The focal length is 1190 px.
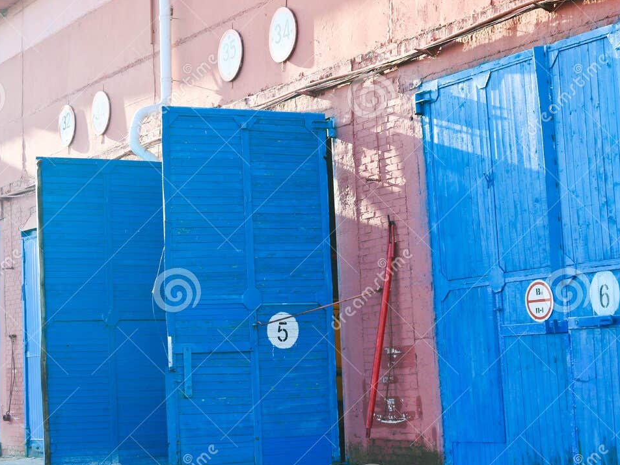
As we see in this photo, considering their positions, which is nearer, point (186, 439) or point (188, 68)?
point (186, 439)

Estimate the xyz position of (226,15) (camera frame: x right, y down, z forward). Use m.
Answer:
(-0.91, -2.34, 12.80)

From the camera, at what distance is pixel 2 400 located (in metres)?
17.5

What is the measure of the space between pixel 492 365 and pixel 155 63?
6.24 metres

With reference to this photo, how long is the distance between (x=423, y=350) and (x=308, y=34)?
11.2 feet

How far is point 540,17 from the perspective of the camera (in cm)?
924

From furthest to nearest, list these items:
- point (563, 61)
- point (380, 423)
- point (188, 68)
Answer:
point (188, 68) > point (380, 423) > point (563, 61)

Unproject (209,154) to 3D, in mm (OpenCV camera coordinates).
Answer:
(-909, -708, 10786)

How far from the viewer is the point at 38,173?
472 inches

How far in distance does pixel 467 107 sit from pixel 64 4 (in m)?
8.22

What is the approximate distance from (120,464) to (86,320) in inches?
60.1

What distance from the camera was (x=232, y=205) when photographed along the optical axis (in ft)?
35.6

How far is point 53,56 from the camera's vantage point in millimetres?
16542

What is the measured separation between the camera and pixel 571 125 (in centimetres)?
894

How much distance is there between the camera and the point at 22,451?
16796 mm

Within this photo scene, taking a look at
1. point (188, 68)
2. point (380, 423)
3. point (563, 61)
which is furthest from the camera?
point (188, 68)

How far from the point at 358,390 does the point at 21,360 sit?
751 centimetres

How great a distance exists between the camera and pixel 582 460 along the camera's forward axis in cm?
882

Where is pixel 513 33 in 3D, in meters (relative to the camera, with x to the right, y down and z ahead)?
(1.61, -1.58, 9.48)

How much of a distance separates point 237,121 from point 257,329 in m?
1.92

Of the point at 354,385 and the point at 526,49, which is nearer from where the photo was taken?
the point at 526,49

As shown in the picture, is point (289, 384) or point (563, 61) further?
point (289, 384)

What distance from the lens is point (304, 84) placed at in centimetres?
1167
